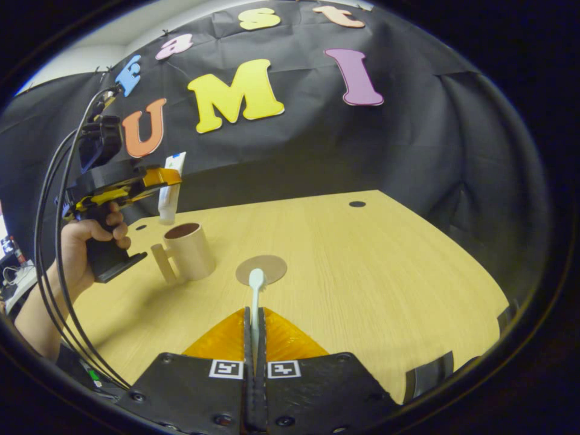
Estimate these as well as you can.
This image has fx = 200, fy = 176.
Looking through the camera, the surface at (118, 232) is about 15 centimetres away.
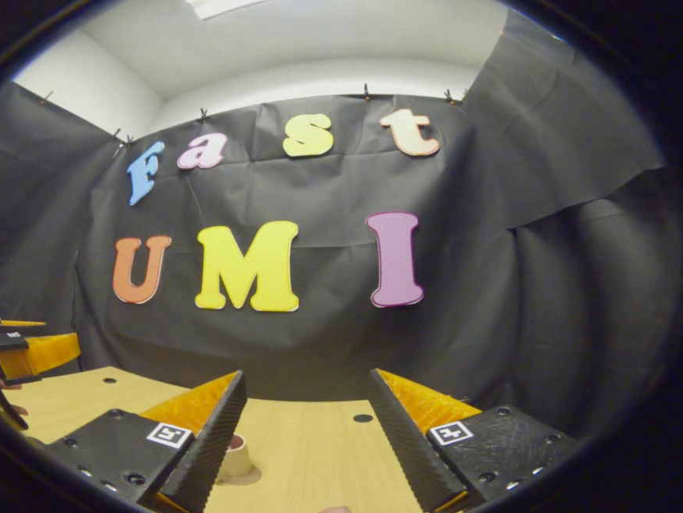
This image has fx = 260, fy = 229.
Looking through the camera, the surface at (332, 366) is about 62 centimetres away.
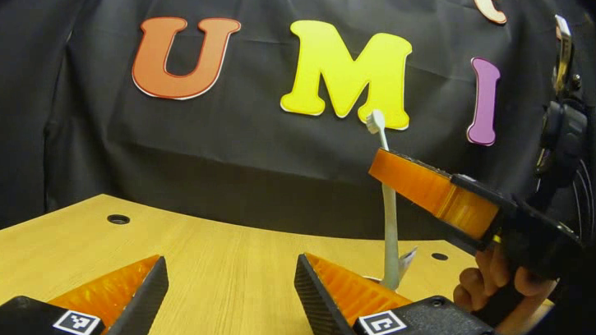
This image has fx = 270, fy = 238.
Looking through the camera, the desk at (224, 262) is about 43 centimetres away.
